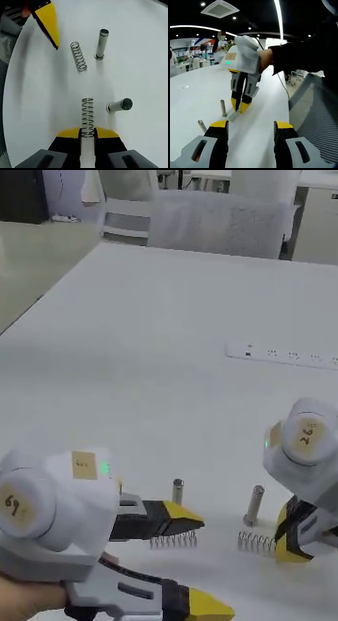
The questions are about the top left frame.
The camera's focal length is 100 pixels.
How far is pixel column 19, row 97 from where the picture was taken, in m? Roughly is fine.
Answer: 0.14m.
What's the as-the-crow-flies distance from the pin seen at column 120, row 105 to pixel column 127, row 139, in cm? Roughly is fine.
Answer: 8cm.
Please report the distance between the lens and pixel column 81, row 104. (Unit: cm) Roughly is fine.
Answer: 14cm.
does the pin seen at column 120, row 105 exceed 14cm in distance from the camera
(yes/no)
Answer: No.
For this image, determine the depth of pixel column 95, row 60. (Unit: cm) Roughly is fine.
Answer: 16cm.
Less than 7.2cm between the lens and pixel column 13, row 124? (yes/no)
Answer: No.
